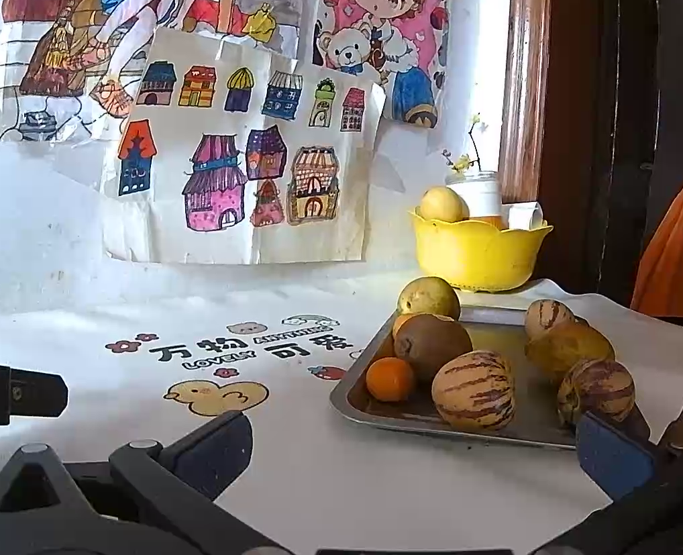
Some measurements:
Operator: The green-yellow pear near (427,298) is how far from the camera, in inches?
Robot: 19.0in, roughly.
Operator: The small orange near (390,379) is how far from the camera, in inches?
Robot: 13.1in, roughly.
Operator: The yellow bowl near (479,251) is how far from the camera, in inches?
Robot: 25.1in, roughly.
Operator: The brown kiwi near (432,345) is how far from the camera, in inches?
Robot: 14.0in, roughly.
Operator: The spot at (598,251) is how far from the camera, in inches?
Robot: 35.2in, roughly.
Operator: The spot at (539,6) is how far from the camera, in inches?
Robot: 27.3in, roughly.
